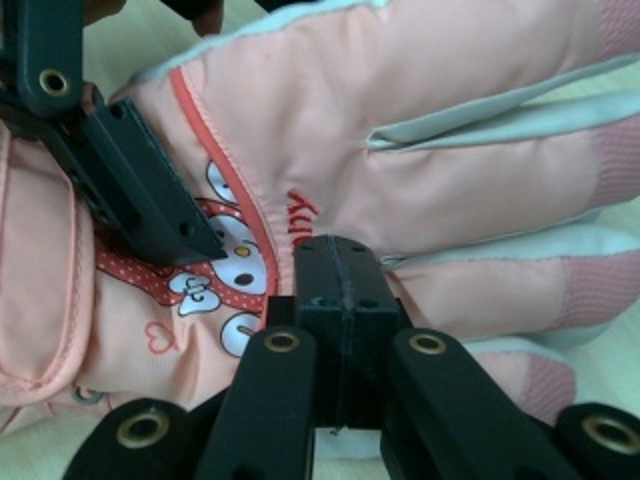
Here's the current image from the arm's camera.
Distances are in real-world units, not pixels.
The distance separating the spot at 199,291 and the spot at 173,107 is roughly 2.0 in.
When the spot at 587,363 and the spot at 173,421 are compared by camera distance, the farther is the spot at 587,363.
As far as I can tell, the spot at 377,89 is 4.3 in from the camera.
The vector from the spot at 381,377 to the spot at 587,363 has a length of 3.6 in.
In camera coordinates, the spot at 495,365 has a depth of 4.2 in.
